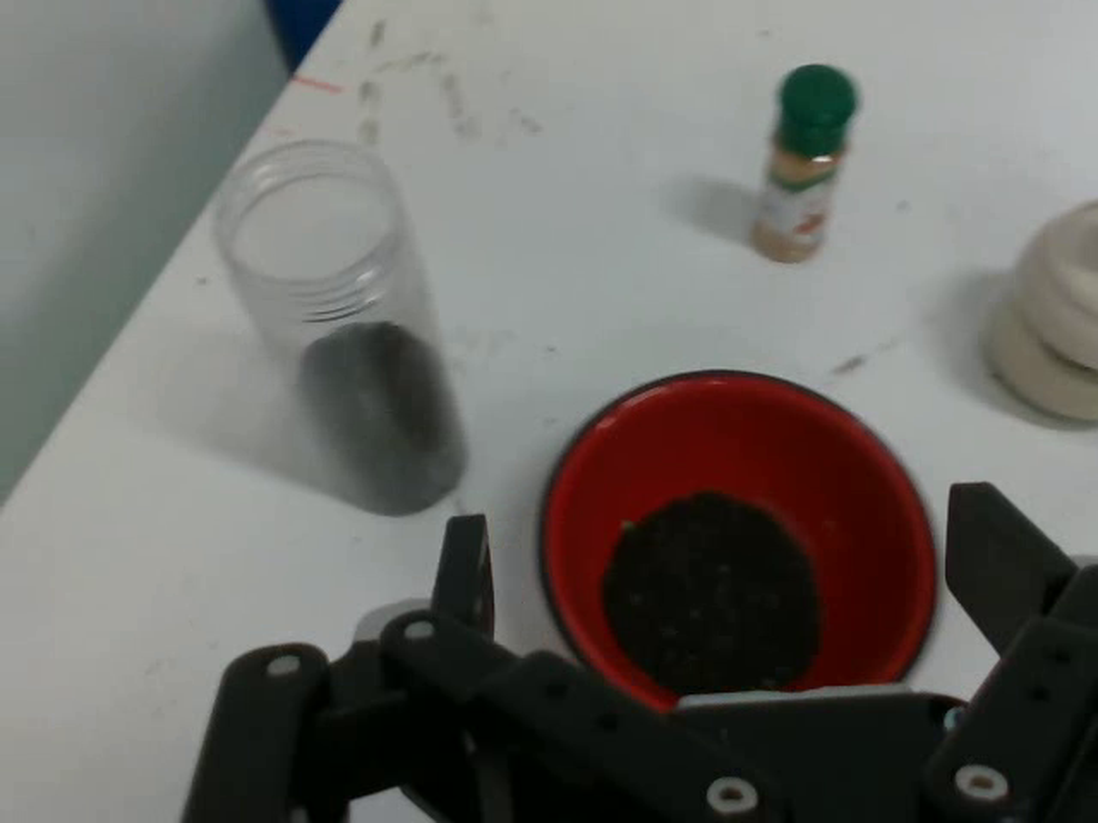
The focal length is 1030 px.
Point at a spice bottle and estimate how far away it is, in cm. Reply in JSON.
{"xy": [805, 162], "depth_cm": 47.4}
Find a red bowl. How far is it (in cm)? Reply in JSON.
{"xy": [752, 525], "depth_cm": 45.4}
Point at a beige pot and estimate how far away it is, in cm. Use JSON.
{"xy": [1054, 318], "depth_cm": 43.5}
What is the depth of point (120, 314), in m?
0.735
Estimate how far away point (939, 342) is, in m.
0.511
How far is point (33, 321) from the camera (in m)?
0.661
